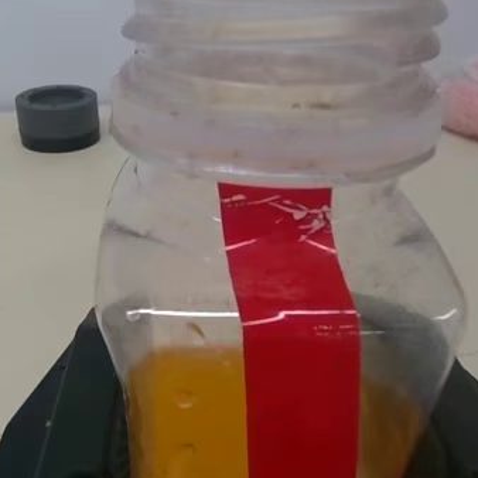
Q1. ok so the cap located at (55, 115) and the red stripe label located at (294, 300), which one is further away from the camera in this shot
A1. The cap is deeper.

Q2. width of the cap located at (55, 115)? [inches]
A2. About 2.3in, judging by the image.

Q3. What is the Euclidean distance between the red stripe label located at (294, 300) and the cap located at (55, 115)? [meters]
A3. Looks like 0.385m.

